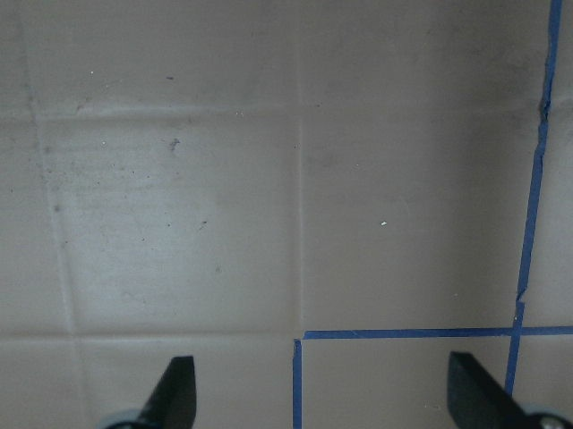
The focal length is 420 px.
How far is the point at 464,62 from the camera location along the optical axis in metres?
0.385

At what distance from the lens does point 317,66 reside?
0.387 metres

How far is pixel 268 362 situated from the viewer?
46.4 cm

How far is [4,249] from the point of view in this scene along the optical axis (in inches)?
17.08

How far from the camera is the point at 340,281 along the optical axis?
0.439 metres

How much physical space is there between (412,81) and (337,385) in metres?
0.334

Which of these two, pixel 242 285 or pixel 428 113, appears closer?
pixel 428 113

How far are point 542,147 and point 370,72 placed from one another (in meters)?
0.184

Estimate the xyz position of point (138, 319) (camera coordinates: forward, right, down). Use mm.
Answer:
(452, -163, 114)

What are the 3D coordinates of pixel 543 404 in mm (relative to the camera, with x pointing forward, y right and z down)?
(474, 292, 218)

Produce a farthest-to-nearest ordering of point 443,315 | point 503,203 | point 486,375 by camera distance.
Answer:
point 443,315 → point 503,203 → point 486,375

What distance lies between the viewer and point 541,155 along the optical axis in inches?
15.97

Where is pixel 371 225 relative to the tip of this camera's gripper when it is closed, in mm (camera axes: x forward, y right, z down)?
(264, 72, -46)

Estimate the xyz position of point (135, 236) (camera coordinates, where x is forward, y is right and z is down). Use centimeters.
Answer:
(42.9, -15.7, 2.3)

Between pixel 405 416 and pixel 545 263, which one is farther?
pixel 405 416

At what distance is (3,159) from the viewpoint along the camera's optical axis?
0.411 meters

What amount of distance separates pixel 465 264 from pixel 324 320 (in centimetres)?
15.9

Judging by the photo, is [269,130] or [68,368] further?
[68,368]

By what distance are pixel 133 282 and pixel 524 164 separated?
41.5 centimetres

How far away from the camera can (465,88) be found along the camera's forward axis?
391 mm

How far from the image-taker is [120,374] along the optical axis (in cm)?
47.0

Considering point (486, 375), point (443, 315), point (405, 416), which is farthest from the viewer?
point (405, 416)

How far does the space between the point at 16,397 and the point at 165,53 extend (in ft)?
1.393

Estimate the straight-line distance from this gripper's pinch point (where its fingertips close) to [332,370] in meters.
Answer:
0.329

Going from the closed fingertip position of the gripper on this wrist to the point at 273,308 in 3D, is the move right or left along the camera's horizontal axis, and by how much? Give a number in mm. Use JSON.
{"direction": "left", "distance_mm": 28}

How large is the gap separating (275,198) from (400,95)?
0.511ft

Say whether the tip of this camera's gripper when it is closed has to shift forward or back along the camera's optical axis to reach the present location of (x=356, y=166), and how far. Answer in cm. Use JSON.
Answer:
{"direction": "forward", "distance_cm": 25.0}
